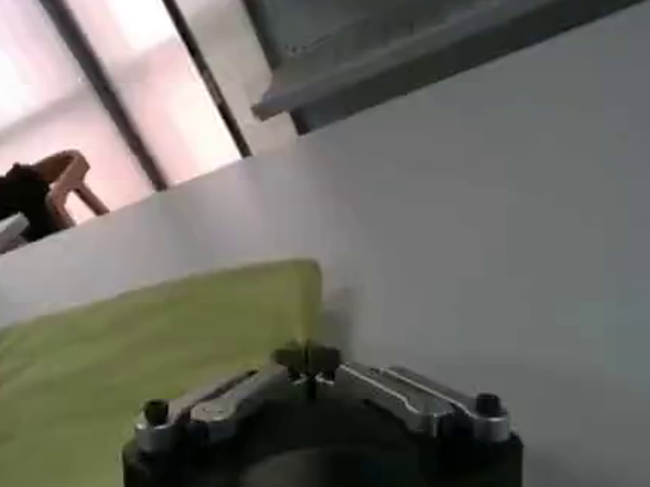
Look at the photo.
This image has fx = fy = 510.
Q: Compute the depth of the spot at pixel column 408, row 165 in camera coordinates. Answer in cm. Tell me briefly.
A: 36.9 centimetres from the camera.
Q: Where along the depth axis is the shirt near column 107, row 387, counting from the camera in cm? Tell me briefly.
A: About 25.0 centimetres from the camera.
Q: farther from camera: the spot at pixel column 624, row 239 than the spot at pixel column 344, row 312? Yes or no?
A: No
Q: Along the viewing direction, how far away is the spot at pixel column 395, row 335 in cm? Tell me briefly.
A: About 22.7 centimetres.
